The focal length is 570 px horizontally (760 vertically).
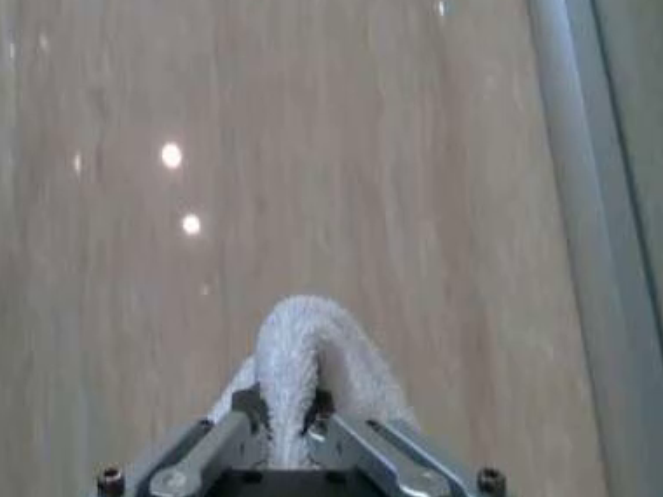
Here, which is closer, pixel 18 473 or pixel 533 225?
pixel 18 473

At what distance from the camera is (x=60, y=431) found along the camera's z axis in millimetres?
429

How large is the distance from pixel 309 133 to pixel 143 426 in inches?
9.28

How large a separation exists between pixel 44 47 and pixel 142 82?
0.095 m

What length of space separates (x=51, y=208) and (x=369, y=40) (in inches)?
12.18

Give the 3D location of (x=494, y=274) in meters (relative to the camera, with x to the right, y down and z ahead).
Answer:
(0.135, 0.016, 0.509)

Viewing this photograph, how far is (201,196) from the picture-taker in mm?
487

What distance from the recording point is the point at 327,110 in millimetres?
521

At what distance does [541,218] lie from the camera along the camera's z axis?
1.723 ft

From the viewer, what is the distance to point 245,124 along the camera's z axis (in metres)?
0.507

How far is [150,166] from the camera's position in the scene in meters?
0.485

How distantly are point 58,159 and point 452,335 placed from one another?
1.169 ft

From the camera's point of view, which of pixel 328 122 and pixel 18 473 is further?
pixel 328 122

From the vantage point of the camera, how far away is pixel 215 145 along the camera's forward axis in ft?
1.638

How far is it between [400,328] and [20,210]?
1.089ft

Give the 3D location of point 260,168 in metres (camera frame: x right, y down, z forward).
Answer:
(-0.064, -0.054, 0.501)

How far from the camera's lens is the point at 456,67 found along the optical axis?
1.791 feet

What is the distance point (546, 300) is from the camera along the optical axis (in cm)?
51.0

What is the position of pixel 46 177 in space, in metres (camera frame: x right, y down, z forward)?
(-0.249, -0.047, 0.468)

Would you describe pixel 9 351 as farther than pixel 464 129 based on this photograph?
No

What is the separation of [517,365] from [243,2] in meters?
0.341
